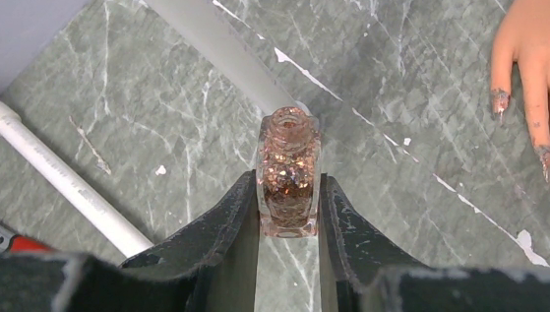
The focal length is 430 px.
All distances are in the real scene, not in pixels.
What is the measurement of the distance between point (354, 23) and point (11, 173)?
448mm

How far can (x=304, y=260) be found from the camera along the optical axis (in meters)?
0.391

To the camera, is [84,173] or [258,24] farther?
[84,173]

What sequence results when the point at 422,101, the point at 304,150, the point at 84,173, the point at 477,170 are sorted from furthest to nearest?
the point at 84,173 → the point at 422,101 → the point at 477,170 → the point at 304,150

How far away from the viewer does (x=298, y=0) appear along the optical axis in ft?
1.520

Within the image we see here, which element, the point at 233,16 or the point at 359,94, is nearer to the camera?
the point at 359,94

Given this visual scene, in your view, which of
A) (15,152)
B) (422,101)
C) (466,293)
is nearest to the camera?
(466,293)

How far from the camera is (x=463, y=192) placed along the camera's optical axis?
356mm

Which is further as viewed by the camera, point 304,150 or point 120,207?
point 120,207

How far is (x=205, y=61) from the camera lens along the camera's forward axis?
1.594ft

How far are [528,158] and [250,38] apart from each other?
0.305 metres

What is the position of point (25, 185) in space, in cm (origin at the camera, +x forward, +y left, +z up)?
(53.2, 29.6, -3.4)

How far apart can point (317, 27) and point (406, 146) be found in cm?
16.3

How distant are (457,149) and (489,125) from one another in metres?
0.036

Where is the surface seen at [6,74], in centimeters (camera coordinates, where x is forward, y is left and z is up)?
(57.9, 35.1, 10.8)

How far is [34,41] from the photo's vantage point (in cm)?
57.3

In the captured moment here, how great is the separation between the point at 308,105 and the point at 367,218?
12.7 cm

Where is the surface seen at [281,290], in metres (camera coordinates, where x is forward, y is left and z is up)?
(0.392, -0.007, -0.122)

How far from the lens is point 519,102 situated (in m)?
0.356

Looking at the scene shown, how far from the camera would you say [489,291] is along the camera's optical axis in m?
0.038

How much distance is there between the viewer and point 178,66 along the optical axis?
0.497m

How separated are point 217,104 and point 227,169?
75mm

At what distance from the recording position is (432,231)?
0.358 m
